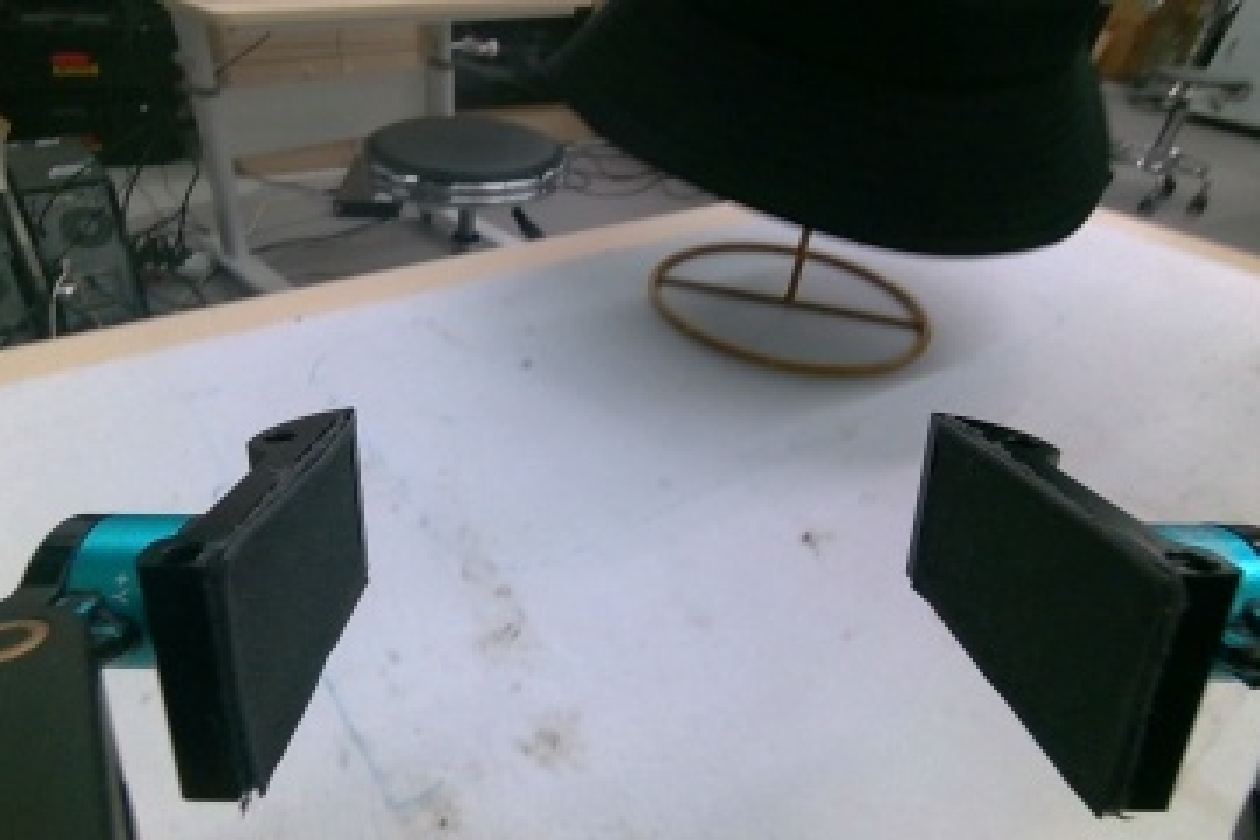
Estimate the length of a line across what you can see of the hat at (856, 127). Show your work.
True span ~ 22.4 cm
Edge pixels: (593, 127), (1107, 127)
Span in pixels = 1107 - 593 = 514 px
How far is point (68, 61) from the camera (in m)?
2.13
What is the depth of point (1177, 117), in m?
2.68
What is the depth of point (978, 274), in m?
0.50
